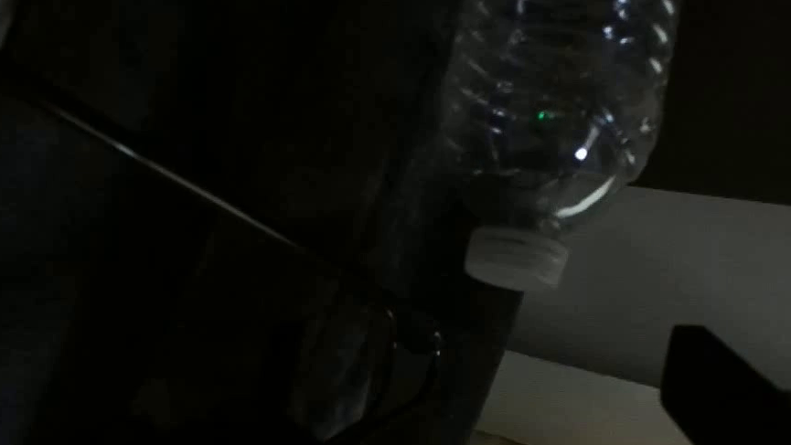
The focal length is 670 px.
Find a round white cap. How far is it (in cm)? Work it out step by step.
Location: (518, 258)
Opposite edges: (467, 249), (563, 268)
Size in pixels = √((563 - 467)² + (268 - 249)²) = 98 px
Actual size ≈ 2.6 cm
Distance from the camera = focal length · actual size / size in pixels = 670 · 2.6 / 98 = 17.8 cm
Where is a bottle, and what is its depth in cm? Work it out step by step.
Location: (554, 82)
Opposite edges: (443, 83), (658, 125)
Size in pixels = √((658 - 443)² + (125 - 83)²) = 219 px
Actual size ≈ 6.1 cm
Distance from the camera = focal length · actual size / size in pixels = 670 · 6.1 / 219 = 18.7 cm
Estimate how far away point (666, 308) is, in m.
0.77
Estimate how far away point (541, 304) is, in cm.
81.5
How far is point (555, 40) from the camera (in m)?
0.18
